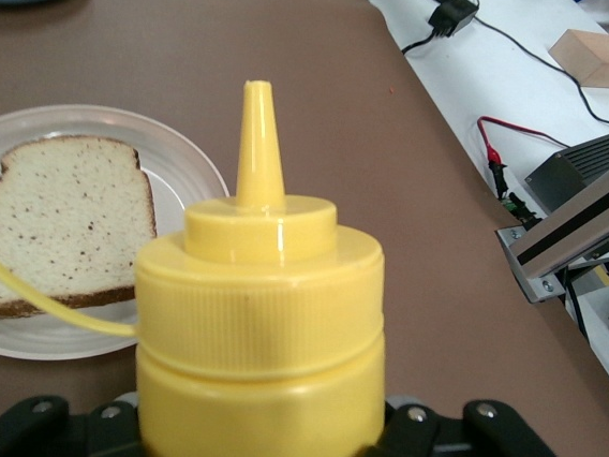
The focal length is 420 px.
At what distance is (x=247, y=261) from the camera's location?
0.083m

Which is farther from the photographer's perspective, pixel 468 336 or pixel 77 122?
pixel 468 336

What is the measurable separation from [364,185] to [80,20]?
326 mm

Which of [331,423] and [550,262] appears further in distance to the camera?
[550,262]

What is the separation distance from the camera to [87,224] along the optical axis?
277 mm

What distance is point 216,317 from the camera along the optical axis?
7.8cm

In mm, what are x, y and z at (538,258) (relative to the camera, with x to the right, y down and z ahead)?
(218, 27, 383)

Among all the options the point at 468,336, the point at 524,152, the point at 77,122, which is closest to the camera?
the point at 77,122

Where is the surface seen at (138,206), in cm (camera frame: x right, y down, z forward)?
(-11.8, -1.6, 29.5)

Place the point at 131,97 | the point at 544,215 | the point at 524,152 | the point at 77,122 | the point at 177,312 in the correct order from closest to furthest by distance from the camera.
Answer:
the point at 177,312, the point at 77,122, the point at 131,97, the point at 544,215, the point at 524,152

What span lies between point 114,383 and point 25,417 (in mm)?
166

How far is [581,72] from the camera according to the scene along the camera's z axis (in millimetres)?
722

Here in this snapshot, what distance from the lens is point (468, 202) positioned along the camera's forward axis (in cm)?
44.3

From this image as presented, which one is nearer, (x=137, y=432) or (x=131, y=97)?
(x=137, y=432)

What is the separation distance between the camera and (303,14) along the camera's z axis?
0.550 m

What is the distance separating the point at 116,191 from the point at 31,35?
20.7cm

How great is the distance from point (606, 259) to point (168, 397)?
1.802 feet

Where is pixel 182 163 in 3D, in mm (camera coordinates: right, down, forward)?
(-97, -52, 331)

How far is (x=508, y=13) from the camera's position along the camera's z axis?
81.6 cm

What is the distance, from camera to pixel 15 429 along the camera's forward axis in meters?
0.093

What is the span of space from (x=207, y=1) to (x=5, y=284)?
405 mm

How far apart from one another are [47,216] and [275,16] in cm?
38.7

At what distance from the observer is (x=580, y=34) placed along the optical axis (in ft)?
2.406
